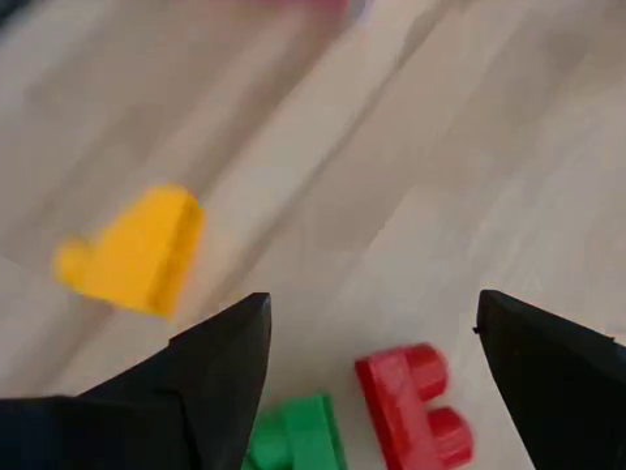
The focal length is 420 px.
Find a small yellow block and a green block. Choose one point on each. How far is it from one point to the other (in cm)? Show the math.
Small yellow block: at (123, 269), depth ≈ 20.2 cm
Green block: at (295, 443), depth ≈ 18.4 cm
Gap across the image ≈ 11.3 cm
Depth gap = 20.2 - 18.4 = 1.8 cm
Total distance = sqrt(gap across the image^2 + depth gap^2) = sqrt(11.3^2 + 1.8^2) = 11.4 cm
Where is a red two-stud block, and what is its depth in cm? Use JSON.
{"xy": [425, 436], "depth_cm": 18.6}
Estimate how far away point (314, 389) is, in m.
0.219
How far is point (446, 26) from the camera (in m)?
0.290
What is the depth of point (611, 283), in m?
0.241
